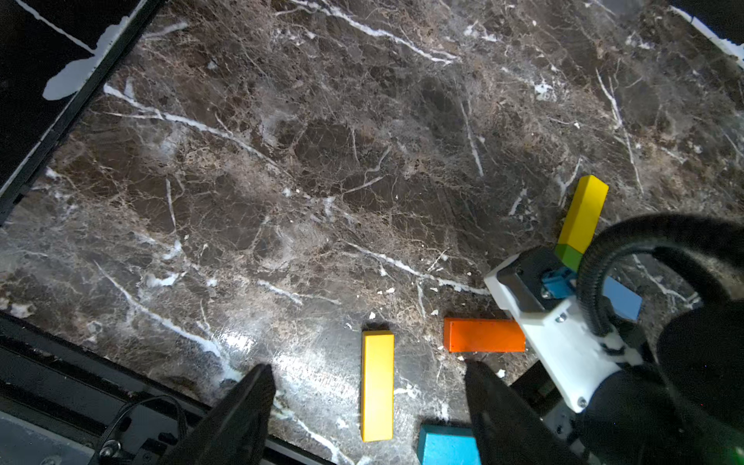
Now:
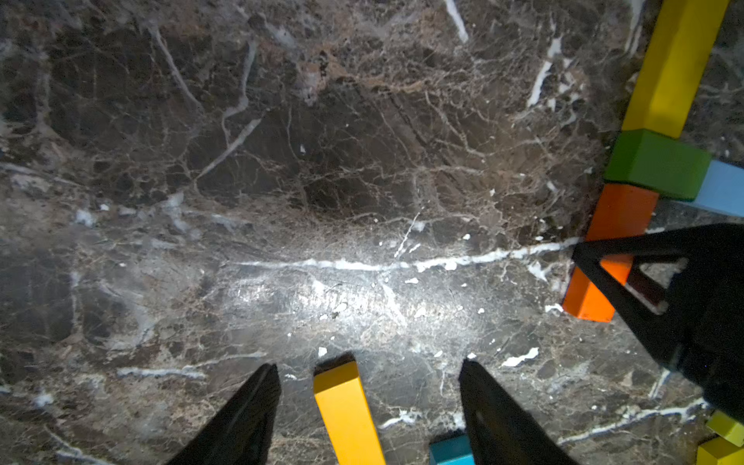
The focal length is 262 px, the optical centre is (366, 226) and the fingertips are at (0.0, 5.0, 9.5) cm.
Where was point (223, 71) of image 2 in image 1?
[373, 153]
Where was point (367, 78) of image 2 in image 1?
[434, 176]
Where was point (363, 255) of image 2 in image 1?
[411, 262]
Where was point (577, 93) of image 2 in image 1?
[534, 217]
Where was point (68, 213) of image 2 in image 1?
[280, 187]
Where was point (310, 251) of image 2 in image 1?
[384, 250]
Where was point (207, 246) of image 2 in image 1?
[335, 227]
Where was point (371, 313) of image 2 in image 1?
[406, 301]
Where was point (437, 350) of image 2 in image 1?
[440, 344]
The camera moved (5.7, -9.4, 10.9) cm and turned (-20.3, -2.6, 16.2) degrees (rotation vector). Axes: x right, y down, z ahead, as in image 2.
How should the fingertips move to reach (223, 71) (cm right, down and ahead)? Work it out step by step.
In image 1: (373, 153)
Lens distortion: small
With the camera's turn undone = (373, 153) rotated by (20.3, 2.6, -16.2) degrees = (348, 37)
Shift in x = 348 - 223 = 125 px
Pixels from centre = 348 - 366 = -18 px
Depth = (focal length * move right - pixels from centre * move ahead) / shift = (262 * 5.7 - (-18) * 10.9) / 125 = (1493.4 - (-196.2)) / 125 = 1689.6 / 125 = 13.5 cm
Right of the camera ~ -7.4 cm
Down from the camera ~ -7.5 cm
From the fingertips = (right, down, depth) - fingertips = (-7.4, -7.5, 13.5) - (0.0, 5.0, 9.5) = (-7.4, -12.5, 4.0) cm
Between the fingers? no
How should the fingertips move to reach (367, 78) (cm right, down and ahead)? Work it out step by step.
In image 1: (434, 176)
Lens distortion: small
With the camera's turn undone = (434, 176) rotated by (20.3, 2.6, -16.2) degrees = (425, 44)
Shift in x = 425 - 367 = 58 px
Pixels from centre = 425 - 366 = 59 px
Depth = (focal length * move right - pixels from centre * move ahead) / shift = (262 * 5.7 - 59 * 10.9) / 58 = (1493.4 - 643.1) / 58 = 850.3 / 58 = 14.7 cm
Right of the camera ~ 0.1 cm
Down from the camera ~ -7.8 cm
From the fingertips = (right, down, depth) - fingertips = (0.1, -7.8, 14.7) - (0.0, 5.0, 9.5) = (0.1, -12.8, 5.2) cm
Between the fingers? no
